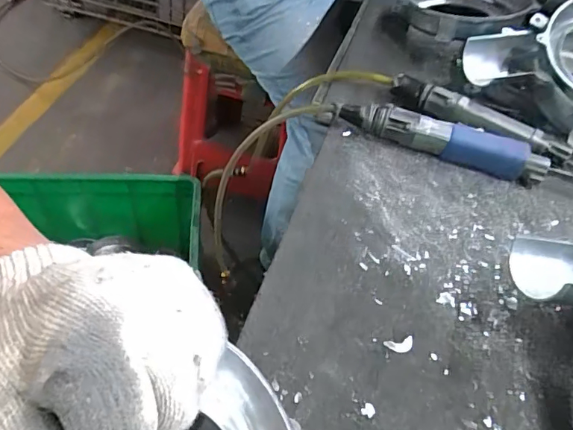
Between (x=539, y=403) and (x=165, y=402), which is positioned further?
(x=539, y=403)

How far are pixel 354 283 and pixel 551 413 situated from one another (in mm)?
160

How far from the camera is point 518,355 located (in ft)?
1.21

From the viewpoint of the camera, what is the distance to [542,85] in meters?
0.50

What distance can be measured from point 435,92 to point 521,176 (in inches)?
4.71

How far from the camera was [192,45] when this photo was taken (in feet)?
3.37

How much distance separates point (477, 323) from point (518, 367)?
4.0cm

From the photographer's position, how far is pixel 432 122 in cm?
46.9

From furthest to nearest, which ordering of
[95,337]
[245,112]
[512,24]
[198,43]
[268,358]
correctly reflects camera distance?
[245,112], [198,43], [512,24], [268,358], [95,337]

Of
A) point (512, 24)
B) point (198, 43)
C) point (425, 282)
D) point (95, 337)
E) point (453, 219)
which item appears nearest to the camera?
point (95, 337)

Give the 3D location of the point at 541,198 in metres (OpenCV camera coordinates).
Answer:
(0.236, -0.015, 0.467)

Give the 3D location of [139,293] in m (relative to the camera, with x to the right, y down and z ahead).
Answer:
(-0.061, 0.033, 0.194)

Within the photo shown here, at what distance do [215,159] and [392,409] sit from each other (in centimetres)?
96.4

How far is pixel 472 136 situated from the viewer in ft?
1.53

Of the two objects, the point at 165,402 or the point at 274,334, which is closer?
the point at 165,402

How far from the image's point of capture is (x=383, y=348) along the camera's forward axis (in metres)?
0.36

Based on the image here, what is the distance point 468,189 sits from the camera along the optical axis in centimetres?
46.0

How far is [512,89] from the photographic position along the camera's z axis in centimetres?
53.8

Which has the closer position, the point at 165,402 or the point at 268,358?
the point at 165,402

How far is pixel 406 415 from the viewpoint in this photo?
330 mm

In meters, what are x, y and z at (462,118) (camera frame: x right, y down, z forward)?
(0.174, -0.096, 0.498)

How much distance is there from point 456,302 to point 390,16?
0.38m

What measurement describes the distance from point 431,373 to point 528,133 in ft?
0.88
